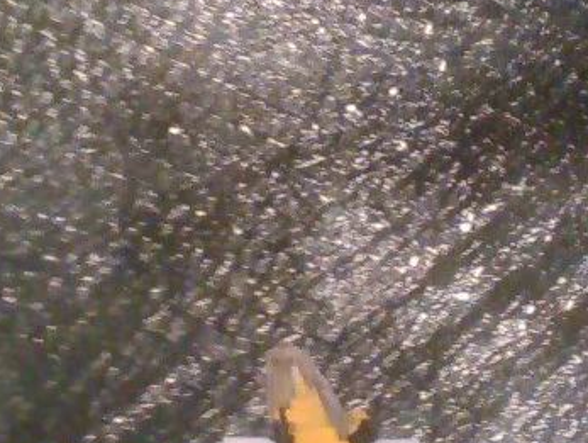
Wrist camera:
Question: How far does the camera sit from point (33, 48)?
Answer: 29.1 centimetres.

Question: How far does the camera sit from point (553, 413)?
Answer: 28.6 centimetres.

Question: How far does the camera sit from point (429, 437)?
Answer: 28.5 centimetres.

